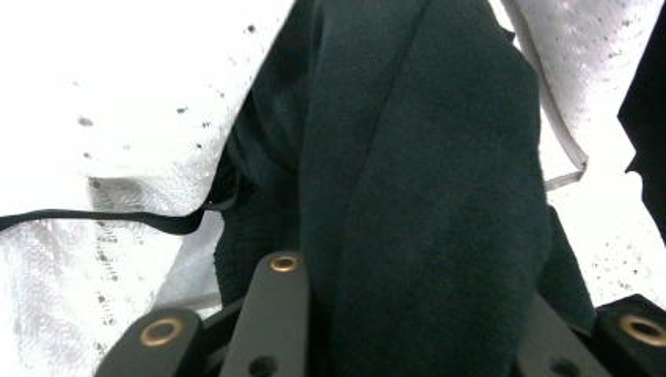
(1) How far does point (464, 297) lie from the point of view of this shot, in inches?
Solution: 2.4
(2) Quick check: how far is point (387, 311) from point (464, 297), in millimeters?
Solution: 14
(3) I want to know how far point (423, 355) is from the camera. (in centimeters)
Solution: 6.1
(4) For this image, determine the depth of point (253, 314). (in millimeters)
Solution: 70
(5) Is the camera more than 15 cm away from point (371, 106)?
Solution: No.
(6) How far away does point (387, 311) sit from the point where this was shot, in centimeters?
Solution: 6.5
